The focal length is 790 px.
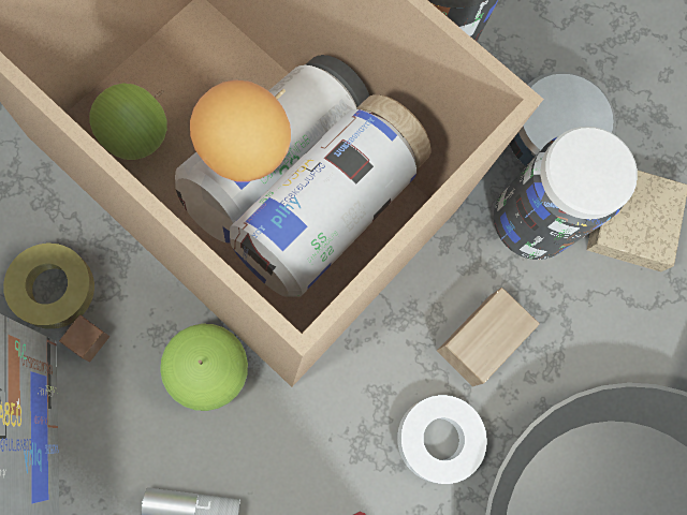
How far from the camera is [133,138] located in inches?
23.67

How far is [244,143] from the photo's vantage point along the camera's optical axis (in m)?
0.458

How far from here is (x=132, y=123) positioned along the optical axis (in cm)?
59.6

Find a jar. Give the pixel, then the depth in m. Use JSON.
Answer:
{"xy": [565, 192], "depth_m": 0.539}

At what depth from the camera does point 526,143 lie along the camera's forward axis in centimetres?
65.1

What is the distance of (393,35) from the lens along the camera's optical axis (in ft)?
1.649

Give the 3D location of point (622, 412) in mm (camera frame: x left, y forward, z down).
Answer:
(-217, 623, 121)

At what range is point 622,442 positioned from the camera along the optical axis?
629 millimetres

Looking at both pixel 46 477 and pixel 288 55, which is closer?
pixel 46 477

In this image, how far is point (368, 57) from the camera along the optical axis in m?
0.549

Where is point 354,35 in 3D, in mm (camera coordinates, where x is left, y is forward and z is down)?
(-8, 540, -151)

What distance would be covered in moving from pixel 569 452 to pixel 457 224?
201mm

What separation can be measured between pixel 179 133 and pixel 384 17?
23.5cm

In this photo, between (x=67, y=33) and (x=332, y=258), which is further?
(x=67, y=33)

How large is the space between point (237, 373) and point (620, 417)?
0.303 meters

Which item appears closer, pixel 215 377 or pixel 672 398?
pixel 215 377

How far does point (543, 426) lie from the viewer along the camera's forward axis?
0.596 meters

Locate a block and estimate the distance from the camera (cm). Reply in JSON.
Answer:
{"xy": [84, 338], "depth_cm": 58.7}

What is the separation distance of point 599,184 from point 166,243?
291 millimetres
